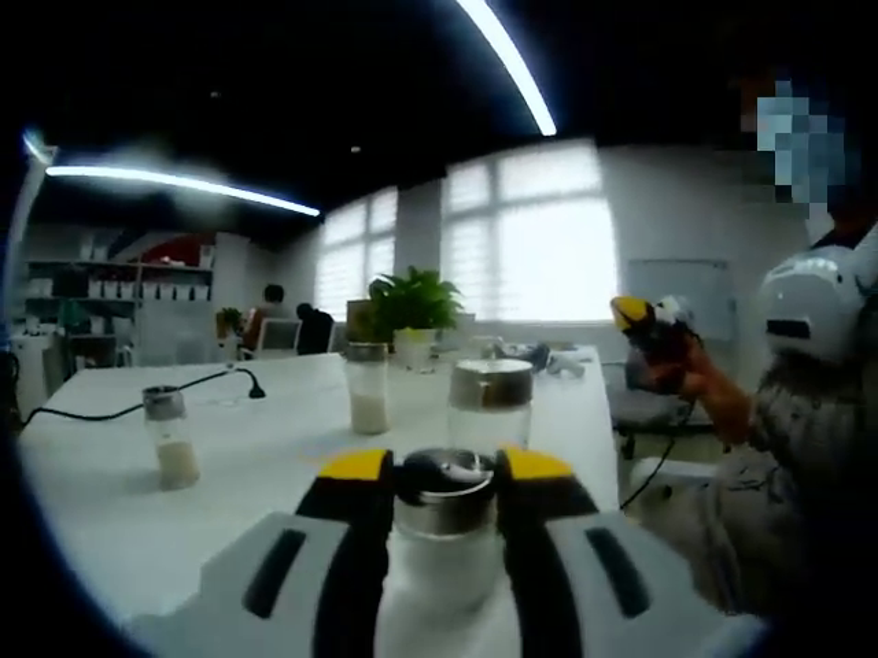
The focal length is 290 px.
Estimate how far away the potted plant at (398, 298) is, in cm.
115.3
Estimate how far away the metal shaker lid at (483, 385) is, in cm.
18.0
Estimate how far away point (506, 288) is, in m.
2.584
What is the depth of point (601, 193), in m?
2.103
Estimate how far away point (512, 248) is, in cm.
255.6
